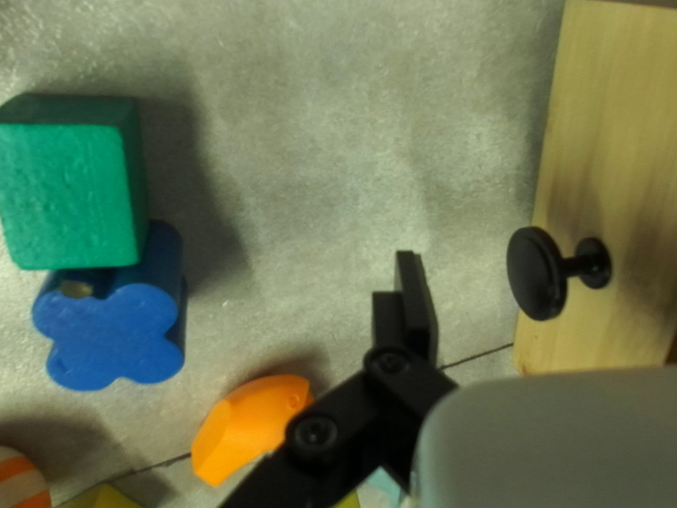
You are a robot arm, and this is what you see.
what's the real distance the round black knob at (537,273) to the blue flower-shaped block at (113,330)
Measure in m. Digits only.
0.127

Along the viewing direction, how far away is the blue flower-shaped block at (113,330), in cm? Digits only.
14.3

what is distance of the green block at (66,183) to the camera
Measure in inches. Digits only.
5.1

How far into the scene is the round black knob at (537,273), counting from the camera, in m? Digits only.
0.155

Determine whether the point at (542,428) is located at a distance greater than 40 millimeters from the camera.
Yep.

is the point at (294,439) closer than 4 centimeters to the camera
Nope.

